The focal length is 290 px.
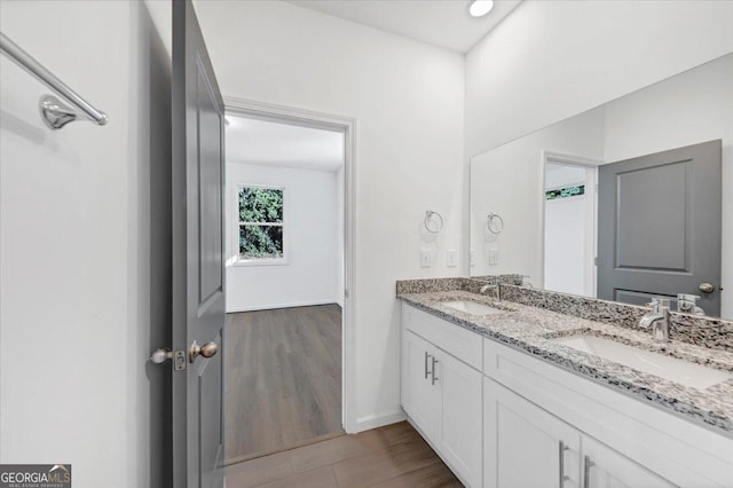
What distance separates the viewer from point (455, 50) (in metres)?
2.29

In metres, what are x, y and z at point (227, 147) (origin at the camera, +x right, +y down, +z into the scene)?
(-2.00, -1.39, 4.18)

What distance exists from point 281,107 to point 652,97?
1860 millimetres

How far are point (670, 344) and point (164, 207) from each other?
6.39 feet

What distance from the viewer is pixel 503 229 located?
6.84ft

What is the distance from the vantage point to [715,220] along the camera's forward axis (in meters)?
1.10

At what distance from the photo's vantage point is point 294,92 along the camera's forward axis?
183cm

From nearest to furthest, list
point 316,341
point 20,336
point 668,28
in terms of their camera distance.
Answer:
point 20,336 → point 668,28 → point 316,341

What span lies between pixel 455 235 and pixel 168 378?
198 centimetres

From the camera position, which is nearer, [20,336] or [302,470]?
[20,336]

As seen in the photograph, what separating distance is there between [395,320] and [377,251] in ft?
1.73

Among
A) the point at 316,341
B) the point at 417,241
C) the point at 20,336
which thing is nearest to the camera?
the point at 20,336

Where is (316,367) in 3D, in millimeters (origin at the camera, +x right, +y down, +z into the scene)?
(-509, 1258, 2973)

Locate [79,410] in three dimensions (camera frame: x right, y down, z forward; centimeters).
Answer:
(-60, 35, 61)

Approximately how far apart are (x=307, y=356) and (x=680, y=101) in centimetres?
336

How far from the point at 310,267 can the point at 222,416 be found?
4179 millimetres

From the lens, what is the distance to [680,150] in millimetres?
1173

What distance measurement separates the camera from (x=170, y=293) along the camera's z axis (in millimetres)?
1082

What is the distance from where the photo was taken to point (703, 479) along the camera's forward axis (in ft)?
2.25

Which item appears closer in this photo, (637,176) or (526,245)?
(637,176)

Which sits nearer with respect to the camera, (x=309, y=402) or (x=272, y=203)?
(x=309, y=402)

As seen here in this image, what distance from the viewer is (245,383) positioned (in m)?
2.63

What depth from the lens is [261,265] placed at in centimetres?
526
